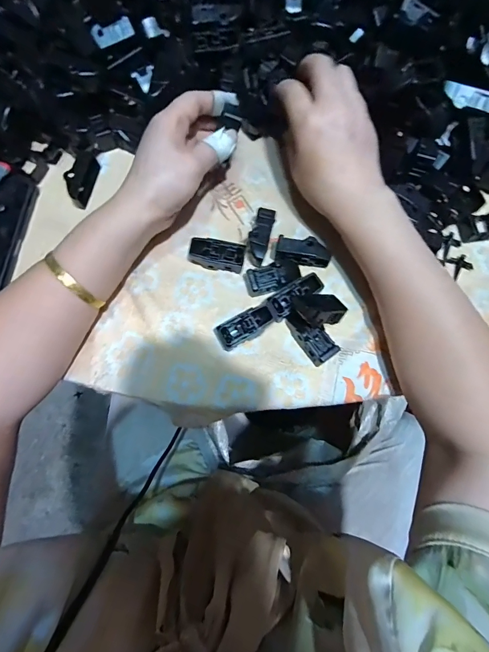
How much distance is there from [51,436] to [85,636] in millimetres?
982

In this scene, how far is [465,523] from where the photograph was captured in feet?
0.701

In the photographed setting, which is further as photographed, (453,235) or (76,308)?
(453,235)

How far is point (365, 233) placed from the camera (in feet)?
0.931

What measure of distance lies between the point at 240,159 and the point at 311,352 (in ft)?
0.675

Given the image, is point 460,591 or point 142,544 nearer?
point 460,591

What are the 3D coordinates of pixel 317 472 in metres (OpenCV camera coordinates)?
(0.109, 0.219, 0.528)

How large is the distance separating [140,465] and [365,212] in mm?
447

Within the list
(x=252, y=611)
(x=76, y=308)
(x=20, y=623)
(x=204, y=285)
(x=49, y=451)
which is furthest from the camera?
(x=49, y=451)

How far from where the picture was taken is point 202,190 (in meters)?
0.345

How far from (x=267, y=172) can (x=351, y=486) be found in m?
0.462

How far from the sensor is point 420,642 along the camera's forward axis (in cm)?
18.1

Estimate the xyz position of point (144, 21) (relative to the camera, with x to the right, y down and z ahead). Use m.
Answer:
(-0.092, -0.279, 0.325)

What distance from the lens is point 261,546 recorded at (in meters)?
0.281

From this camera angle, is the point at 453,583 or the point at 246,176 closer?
the point at 453,583

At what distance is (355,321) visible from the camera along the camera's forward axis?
0.314 metres

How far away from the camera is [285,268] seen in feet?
1.022

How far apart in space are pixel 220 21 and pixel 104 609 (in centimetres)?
47.8

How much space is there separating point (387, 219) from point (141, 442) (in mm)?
444

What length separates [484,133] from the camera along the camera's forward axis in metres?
0.314

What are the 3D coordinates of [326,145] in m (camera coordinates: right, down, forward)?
(0.063, -0.139, 0.273)

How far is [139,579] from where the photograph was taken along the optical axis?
0.259 m

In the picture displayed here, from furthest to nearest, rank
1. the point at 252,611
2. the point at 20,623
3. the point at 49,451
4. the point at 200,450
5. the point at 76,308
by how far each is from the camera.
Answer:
the point at 49,451
the point at 200,450
the point at 76,308
the point at 252,611
the point at 20,623
